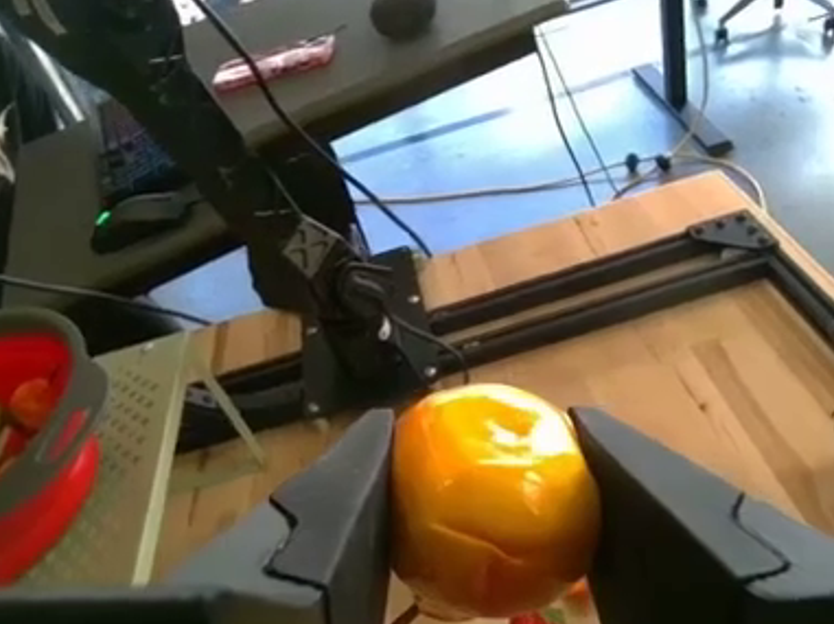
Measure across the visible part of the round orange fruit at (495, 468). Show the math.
Actual size ≈ 2.9 cm
Edges: (495, 384), (495, 616)
Size in the image = 616 − 384 = 232 px
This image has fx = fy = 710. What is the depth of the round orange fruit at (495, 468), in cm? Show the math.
Depth = focal length × actual size / size in the image = 710 × 2.9 / 232 = 8.9 cm
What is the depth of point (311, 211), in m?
0.900
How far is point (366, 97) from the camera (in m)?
0.864
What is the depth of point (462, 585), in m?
0.086
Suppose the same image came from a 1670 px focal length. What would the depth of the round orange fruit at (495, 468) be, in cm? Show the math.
Depth = focal length × actual size / size in the image = 1670 × 2.9 / 232 = 20.9 cm
